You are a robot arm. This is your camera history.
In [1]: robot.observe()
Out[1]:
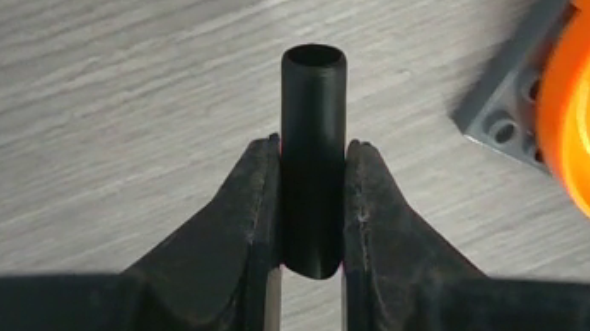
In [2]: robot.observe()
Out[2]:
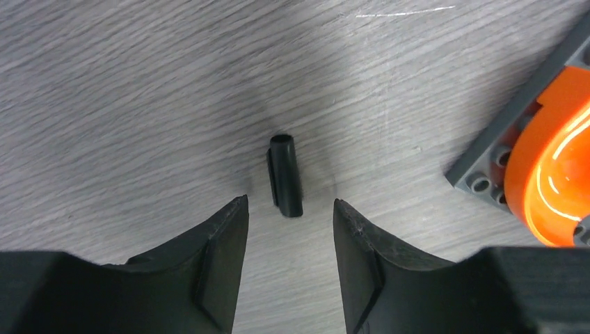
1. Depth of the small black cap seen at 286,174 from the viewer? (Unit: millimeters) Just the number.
143
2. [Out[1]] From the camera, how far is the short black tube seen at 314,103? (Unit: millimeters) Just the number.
119
